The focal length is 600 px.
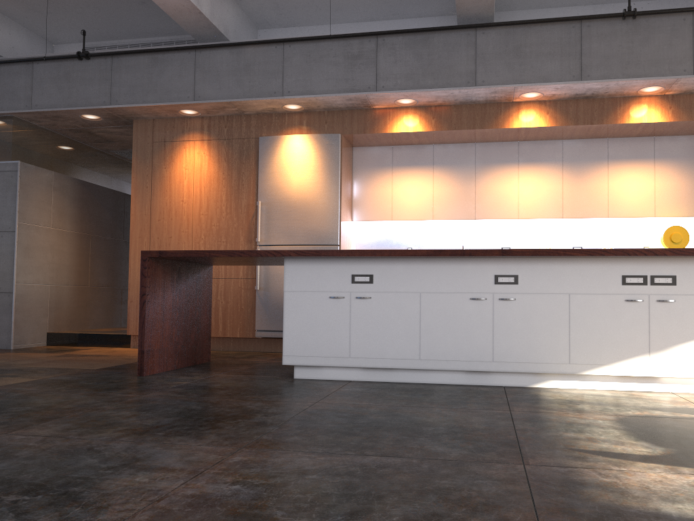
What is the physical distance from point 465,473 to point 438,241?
5.26 m

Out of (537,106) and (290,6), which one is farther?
(290,6)

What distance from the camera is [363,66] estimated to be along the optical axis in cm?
617

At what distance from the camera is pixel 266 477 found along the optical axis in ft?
6.61

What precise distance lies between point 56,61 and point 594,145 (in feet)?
20.2

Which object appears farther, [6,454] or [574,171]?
[574,171]

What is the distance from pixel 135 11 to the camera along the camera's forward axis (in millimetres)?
7092

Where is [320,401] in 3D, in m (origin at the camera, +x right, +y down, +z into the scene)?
(-0.30, 0.75, 3.54)

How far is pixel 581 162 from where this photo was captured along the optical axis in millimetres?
6744

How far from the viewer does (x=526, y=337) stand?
4194 mm

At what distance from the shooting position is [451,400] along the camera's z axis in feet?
11.9

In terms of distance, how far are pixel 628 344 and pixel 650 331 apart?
0.17 meters

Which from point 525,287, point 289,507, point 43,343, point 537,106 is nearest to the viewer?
point 289,507

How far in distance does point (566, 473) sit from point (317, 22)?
6.55 m

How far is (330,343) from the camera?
4.44 m

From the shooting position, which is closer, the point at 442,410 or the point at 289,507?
the point at 289,507

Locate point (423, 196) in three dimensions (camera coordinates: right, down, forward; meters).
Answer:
(0.59, -0.91, 7.05)

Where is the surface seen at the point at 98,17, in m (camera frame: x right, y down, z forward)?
(-3.31, -3.09, 7.24)

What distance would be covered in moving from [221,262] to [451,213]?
9.58ft

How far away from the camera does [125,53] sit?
6.57m

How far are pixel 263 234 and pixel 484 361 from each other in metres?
3.40

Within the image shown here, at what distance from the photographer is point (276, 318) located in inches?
263

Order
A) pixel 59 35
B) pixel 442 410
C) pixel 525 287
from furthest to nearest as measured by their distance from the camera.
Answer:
pixel 59 35 → pixel 525 287 → pixel 442 410
